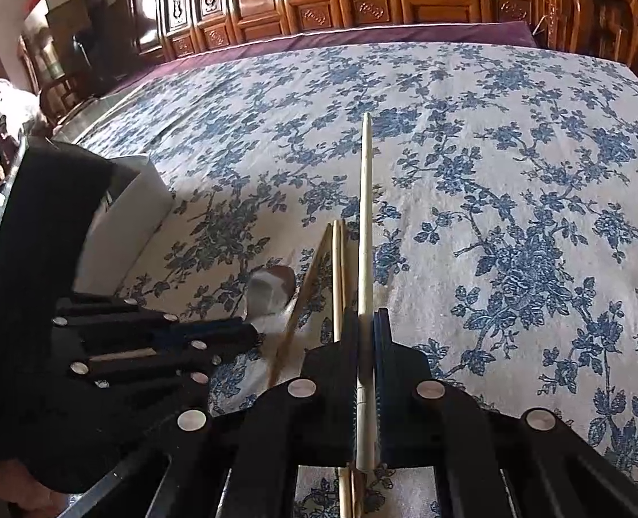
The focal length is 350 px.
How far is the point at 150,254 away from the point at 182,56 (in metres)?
1.56

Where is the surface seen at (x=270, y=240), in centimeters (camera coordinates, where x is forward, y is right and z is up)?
(26.6, -3.7, 1.4)

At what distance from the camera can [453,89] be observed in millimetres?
361

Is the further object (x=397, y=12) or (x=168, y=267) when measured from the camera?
(x=397, y=12)

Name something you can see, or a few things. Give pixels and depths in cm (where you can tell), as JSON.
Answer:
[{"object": "long pale chopstick", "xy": [365, 201]}, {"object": "blue-flowered cloth", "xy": [539, 212], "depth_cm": 21.7}]

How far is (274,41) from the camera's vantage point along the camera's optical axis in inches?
43.59

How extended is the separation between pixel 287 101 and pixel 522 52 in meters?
0.37

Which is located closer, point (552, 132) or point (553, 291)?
point (553, 291)

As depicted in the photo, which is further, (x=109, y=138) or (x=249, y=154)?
(x=109, y=138)

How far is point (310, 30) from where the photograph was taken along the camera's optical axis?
112.2 centimetres

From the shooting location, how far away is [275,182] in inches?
12.24

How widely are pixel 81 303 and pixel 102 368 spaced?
0.204ft

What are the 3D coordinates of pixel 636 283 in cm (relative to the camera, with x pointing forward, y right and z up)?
(15.9, 20.2, -2.1)

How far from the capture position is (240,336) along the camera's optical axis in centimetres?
19.3

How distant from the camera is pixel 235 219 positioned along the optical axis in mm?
292

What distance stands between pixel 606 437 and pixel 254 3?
1.55m

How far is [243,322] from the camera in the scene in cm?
22.2

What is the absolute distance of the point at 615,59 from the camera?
18.26 inches
